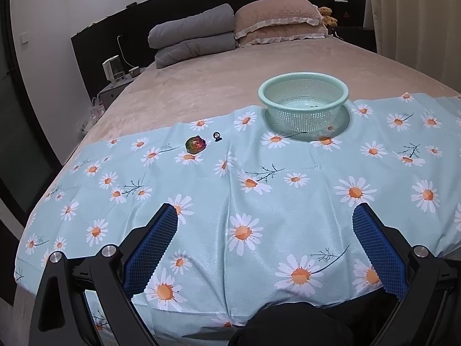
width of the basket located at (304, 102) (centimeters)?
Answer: 17.2 cm
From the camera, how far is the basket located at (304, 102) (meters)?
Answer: 0.580 m
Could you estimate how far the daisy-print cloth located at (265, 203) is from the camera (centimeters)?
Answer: 32.2 cm
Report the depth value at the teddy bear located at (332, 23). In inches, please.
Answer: 63.6 in
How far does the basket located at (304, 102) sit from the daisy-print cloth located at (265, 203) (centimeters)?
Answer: 34.6 cm
